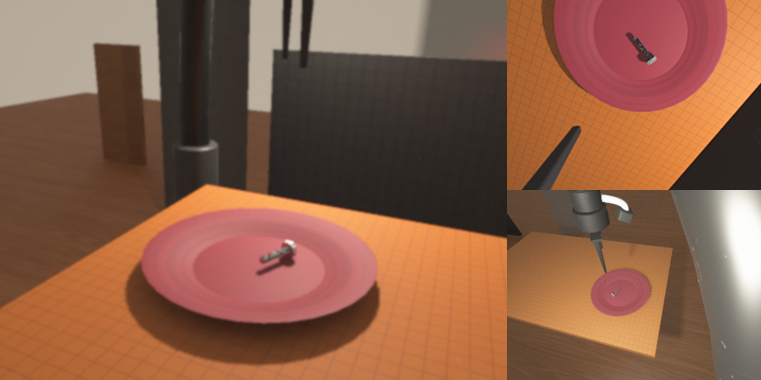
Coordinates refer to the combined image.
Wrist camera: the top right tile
Find the depth of the bolt at pixel <645, 52>. The bolt at pixel <645, 52> sits about 0.302 meters away.
Give me the range from the camera to point <528, 145>. I'd estimate 0.417 meters.
Quick one: depth of the plate at pixel <661, 26>? I'd estimate 0.297 meters.
Of point <528, 101> and point <559, 6>, which is a longer way from the camera? It's point <528, 101>.
Which is closer to the camera if you compare point <647, 45> and point <667, 153>? It's point <647, 45>.
So how far away from us is point <722, 122> in this picture? Depth: 0.356 meters.
Is the camera more than 0.2 meters away from point <614, 160>? Yes
